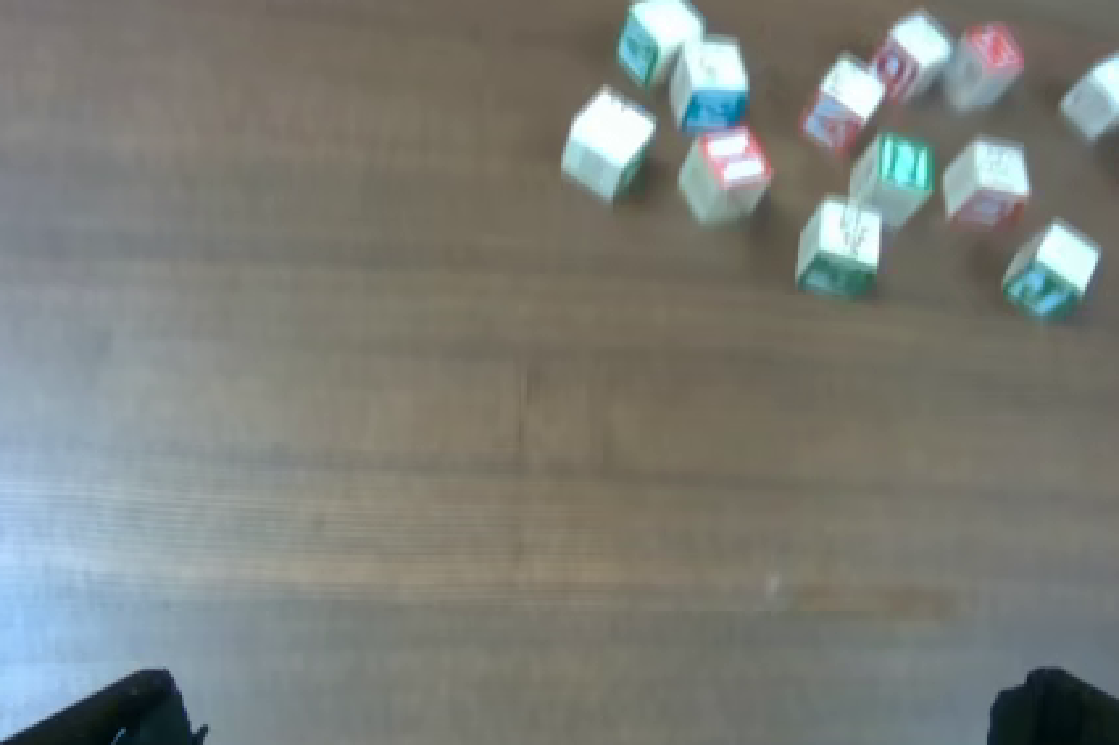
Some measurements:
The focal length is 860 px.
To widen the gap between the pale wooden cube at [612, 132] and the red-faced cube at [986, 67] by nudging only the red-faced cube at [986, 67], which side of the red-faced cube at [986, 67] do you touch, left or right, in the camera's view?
left
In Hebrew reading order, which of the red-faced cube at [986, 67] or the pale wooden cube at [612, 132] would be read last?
the pale wooden cube
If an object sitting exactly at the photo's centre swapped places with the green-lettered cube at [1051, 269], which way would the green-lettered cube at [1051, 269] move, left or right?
left
